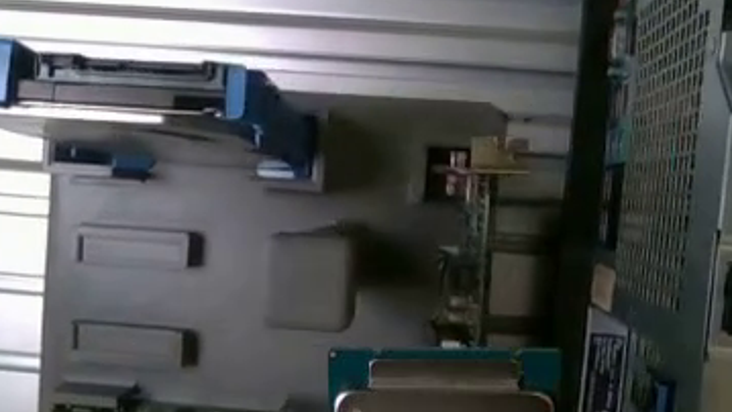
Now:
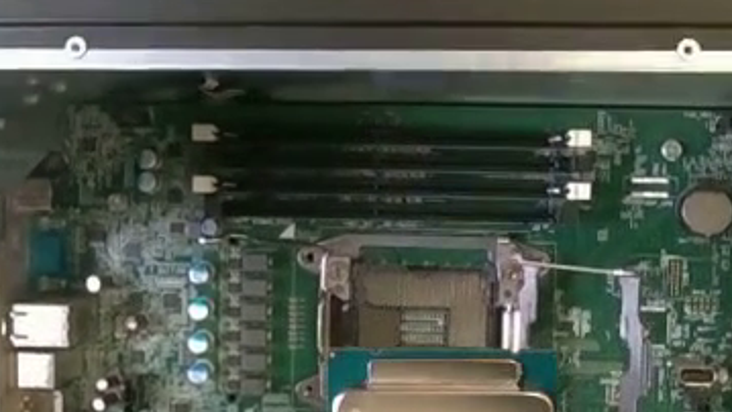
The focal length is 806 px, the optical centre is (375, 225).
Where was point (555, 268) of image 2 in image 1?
out of view
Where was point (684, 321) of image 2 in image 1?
out of view
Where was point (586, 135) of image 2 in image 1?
out of view
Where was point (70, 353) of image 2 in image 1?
hidden
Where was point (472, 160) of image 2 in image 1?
out of view
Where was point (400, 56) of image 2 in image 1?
out of view
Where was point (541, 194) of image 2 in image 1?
out of view
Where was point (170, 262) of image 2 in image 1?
out of view
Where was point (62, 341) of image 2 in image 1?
hidden
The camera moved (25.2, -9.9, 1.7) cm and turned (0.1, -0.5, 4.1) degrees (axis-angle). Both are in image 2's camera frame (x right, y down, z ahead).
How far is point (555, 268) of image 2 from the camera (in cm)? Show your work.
Same point in image 1: out of view, so can't triangulate
Estimated depth ≈ 32.2 cm
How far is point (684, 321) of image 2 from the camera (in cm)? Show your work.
Same point in image 1: out of view, so can't triangulate
Estimated depth ≈ 32.7 cm
